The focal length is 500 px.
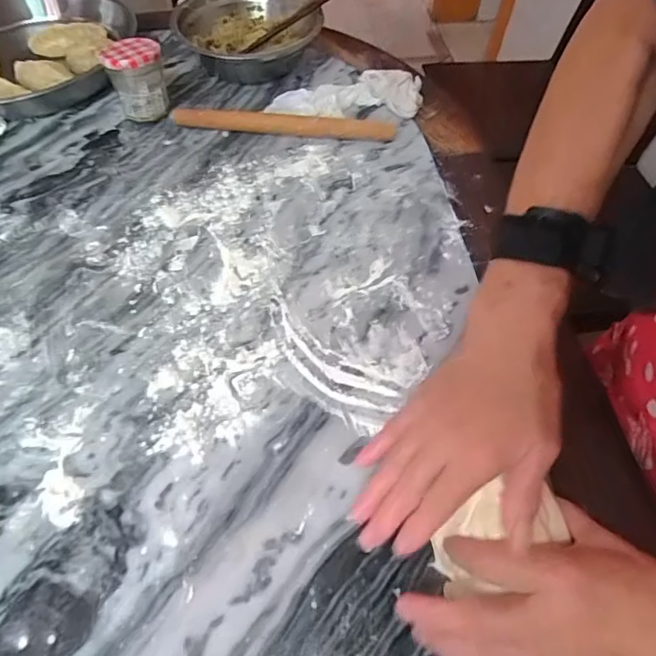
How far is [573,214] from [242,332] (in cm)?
29.2

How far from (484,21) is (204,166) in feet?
7.77

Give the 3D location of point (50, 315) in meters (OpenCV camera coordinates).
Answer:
(-0.265, -0.014, 0.469)

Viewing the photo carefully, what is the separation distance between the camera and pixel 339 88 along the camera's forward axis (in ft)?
2.15

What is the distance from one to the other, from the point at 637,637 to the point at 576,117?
11.28 inches

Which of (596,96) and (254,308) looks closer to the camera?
(596,96)

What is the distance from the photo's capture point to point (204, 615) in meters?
0.36

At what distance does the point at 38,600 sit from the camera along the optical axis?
14.26 inches

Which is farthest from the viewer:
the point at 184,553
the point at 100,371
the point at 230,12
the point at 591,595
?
the point at 230,12

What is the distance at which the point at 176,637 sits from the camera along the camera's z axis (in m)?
0.36

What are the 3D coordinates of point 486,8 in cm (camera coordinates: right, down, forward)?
(76.6, -154.3, 221.6)

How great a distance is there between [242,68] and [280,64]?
0.178 ft

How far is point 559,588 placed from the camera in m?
0.30

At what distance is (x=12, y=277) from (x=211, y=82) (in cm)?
38.4

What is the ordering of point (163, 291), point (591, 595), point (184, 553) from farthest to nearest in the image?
point (163, 291) → point (184, 553) → point (591, 595)

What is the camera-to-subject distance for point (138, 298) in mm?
484

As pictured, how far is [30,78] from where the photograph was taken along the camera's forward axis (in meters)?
0.61

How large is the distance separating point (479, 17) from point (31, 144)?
246.1cm

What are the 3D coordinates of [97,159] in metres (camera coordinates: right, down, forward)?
(-0.285, -0.210, 0.581)

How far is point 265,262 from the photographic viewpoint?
0.51 m

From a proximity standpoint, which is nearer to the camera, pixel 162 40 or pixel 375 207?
pixel 375 207

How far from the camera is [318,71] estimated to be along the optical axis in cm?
68.6

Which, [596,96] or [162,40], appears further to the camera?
[162,40]
